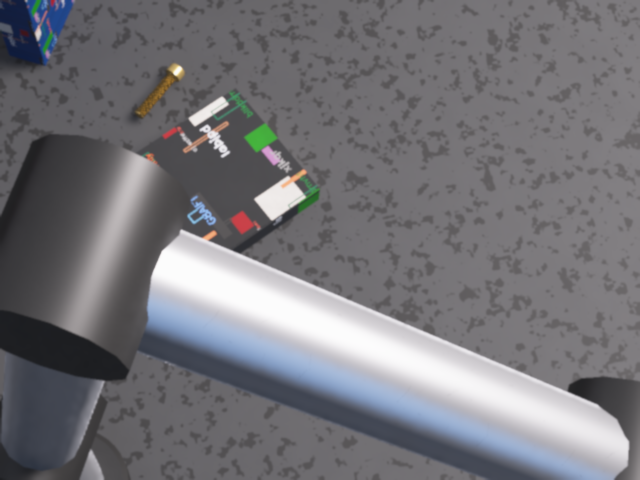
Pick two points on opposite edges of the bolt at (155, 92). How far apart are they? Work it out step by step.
Real size ≈ 5.9 cm
Edge pixels: (135, 113), (180, 67)
Size in pixels = √((180 − 135)² + (113 − 67)²) = 64 px
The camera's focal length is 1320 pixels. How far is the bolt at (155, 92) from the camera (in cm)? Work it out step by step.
Distance from the camera = focal length × real size / size in pixels = 1320 × 5.9 / 64 = 121.7 cm
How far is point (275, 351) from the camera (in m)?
0.542
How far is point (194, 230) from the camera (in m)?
1.127
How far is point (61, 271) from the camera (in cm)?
48.8
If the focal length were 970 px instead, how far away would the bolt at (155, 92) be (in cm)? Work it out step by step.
Distance from the camera = focal length × real size / size in pixels = 970 × 5.9 / 64 = 89.4 cm
